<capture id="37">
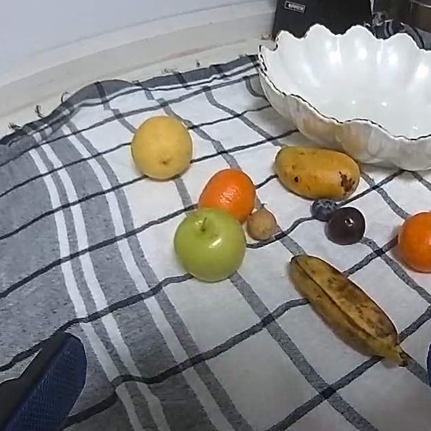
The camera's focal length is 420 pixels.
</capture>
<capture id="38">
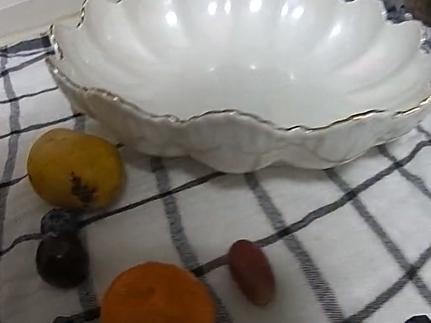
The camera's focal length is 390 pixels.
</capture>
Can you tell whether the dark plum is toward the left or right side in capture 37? Right
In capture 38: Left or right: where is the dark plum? Left
